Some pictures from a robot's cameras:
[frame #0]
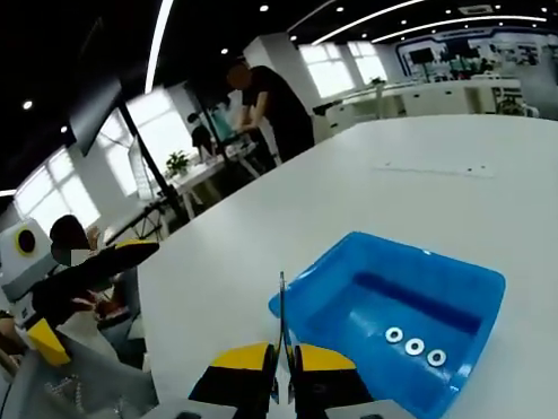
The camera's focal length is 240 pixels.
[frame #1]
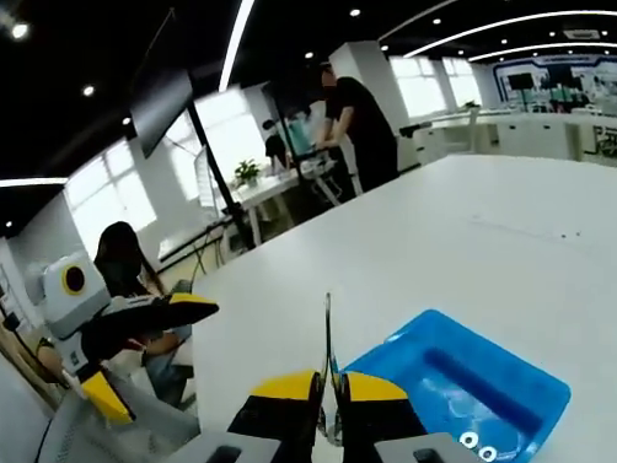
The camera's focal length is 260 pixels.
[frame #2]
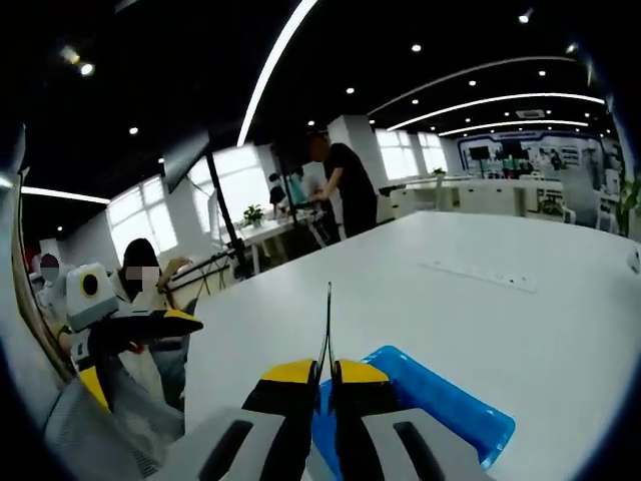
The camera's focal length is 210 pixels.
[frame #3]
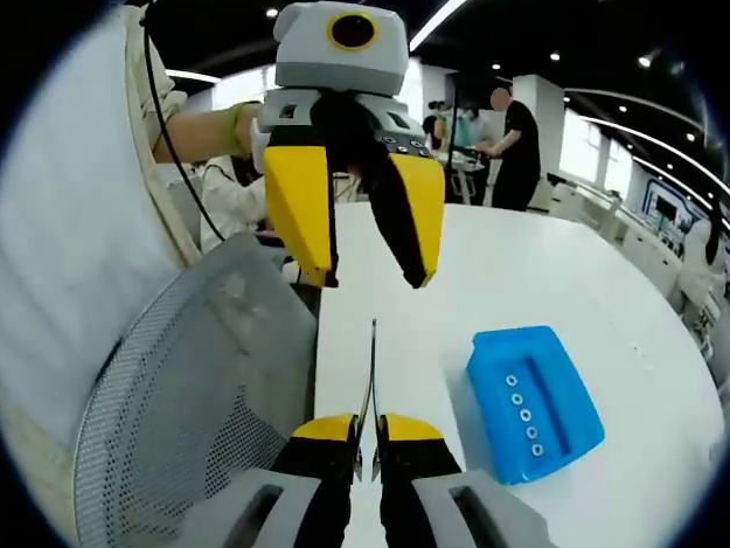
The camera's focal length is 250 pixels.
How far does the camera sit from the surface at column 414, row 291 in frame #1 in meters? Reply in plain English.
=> The range from the camera to the surface at column 414, row 291 in frame #1 is 0.34 m.
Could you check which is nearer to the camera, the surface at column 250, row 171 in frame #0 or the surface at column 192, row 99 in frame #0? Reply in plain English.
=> The nearer to the camera, of the surface at column 250, row 171 in frame #0 and the surface at column 192, row 99 in frame #0, is the surface at column 192, row 99 in frame #0.
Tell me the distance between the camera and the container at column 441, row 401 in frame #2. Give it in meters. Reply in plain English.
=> From where the picture was taken, the container at column 441, row 401 in frame #2 is about 0.14 m away.
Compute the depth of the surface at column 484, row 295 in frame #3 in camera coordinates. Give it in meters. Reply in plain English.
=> The surface at column 484, row 295 in frame #3 lies at roughly 0.38 m from the camera.
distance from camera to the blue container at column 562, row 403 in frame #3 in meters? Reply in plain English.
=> The camera is separated from the blue container at column 562, row 403 in frame #3 by 0.18 m.
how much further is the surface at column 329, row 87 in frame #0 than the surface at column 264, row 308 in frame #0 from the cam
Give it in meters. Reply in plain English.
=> The distance from the camera to the surface at column 329, row 87 in frame #0 minus the distance to the surface at column 264, row 308 in frame #0 comes out to 4.63 m.
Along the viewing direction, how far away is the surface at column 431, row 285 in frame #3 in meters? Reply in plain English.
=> Measured from the camera, the surface at column 431, row 285 in frame #3 is 0.40 m away.
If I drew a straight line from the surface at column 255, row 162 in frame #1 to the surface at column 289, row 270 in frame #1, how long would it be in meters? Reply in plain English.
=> In the real scene, the surface at column 255, row 162 in frame #1 and the surface at column 289, row 270 in frame #1 are separated by 2.86 m, point to point.
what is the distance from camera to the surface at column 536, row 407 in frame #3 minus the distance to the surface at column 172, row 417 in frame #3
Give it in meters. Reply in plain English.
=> Subtracting the depth of the surface at column 172, row 417 in frame #3 from that of the surface at column 536, row 407 in frame #3 gives 0.07 m.
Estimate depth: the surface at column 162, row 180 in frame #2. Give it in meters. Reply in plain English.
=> Seen from the camera, the surface at column 162, row 180 in frame #2 lies at a depth of 3.20 m.
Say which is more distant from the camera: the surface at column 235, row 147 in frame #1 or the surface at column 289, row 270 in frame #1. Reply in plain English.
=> Between the surface at column 235, row 147 in frame #1 and the surface at column 289, row 270 in frame #1, the one lying at greater depth is the surface at column 235, row 147 in frame #1.
